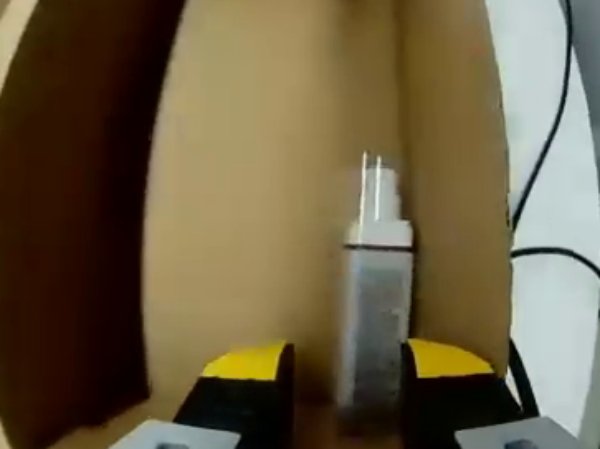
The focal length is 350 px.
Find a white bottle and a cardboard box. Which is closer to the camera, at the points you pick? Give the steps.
White bottle: at (377, 250), depth ≈ 13.6 cm
Cardboard box: at (233, 27), depth ≈ 16.8 cm
Compare the depths: 13.6 < 16.8
Answer: white bottle
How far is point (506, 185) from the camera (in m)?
0.086
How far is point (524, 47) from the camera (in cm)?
20.7
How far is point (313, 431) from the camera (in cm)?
11.7
